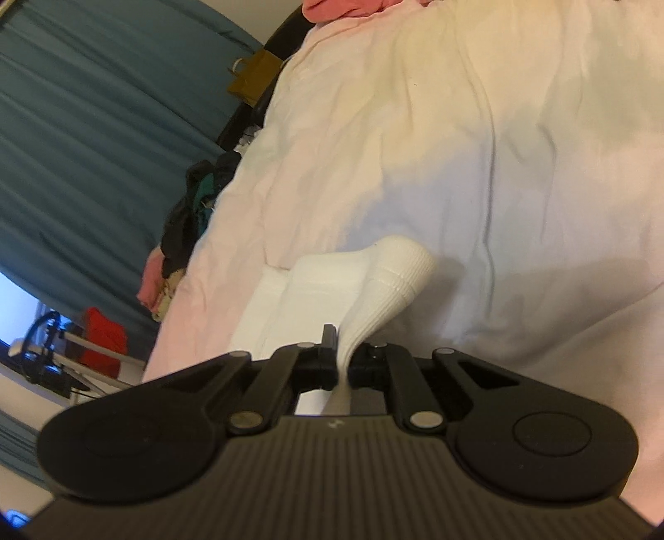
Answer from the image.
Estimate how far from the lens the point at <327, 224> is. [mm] 252
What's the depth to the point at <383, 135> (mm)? 239
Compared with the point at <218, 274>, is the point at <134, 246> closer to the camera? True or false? false
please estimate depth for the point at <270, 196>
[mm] 361
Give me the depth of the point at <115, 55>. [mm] 1020
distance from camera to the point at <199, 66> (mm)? 1329
